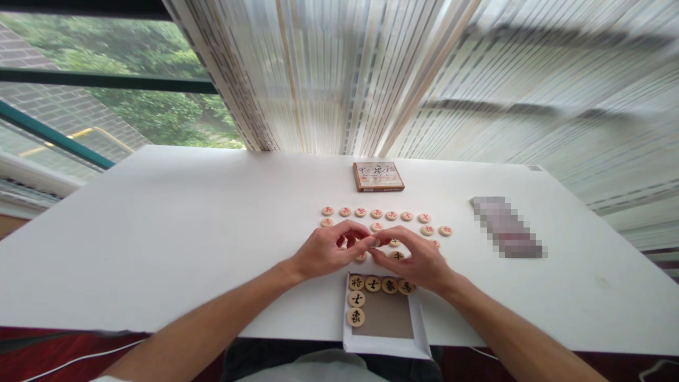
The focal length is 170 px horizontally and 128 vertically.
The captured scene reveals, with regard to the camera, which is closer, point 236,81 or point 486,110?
point 236,81

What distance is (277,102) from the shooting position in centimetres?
37.8

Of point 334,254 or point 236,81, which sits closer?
point 334,254

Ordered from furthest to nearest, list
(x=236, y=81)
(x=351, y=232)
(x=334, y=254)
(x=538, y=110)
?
(x=538, y=110)
(x=236, y=81)
(x=351, y=232)
(x=334, y=254)

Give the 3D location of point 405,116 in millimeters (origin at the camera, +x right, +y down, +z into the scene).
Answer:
(148, -225, 372)

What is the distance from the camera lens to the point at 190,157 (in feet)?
1.517

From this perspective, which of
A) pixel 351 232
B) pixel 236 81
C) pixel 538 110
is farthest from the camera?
pixel 538 110

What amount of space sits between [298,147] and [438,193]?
1.393ft

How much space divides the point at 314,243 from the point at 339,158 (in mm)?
365

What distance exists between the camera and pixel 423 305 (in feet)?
0.808

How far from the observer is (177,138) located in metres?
7.804

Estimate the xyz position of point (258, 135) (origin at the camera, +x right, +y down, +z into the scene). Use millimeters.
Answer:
(-219, -200, 446)

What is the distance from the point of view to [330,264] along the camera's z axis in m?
0.233

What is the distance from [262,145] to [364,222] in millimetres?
410

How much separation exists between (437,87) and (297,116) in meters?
0.322

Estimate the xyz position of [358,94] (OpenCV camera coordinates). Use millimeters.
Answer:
(40, -272, 350)

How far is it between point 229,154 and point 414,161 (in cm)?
58.9

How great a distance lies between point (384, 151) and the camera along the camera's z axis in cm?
49.0

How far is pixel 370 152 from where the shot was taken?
49.9 cm

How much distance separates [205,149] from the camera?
0.497 m

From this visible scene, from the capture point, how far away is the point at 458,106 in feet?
1.301

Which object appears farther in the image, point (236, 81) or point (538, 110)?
point (538, 110)

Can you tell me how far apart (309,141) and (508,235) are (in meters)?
0.547
